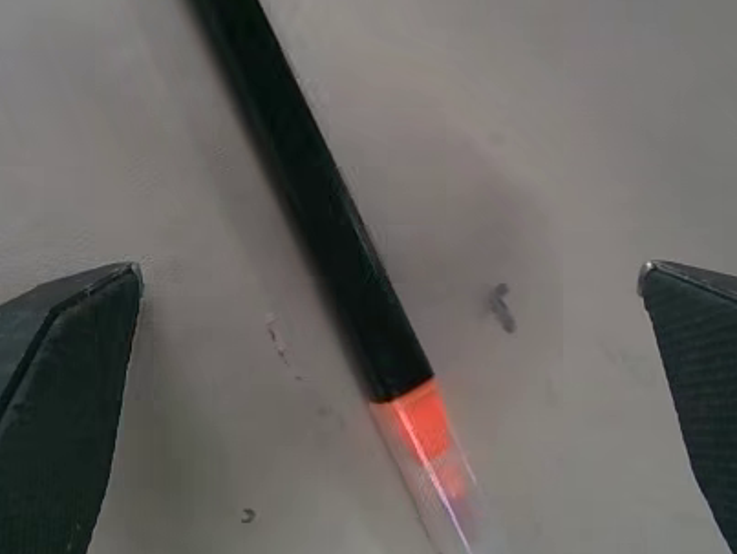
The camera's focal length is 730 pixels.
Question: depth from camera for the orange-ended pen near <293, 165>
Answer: 10.8 centimetres

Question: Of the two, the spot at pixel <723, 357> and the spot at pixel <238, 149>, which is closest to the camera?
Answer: the spot at pixel <723, 357>

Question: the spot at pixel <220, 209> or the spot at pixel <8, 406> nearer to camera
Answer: the spot at pixel <8, 406>

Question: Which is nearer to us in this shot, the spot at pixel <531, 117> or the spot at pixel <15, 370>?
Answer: the spot at pixel <15, 370>

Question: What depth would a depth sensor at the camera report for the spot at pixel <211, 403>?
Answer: 10.4 centimetres

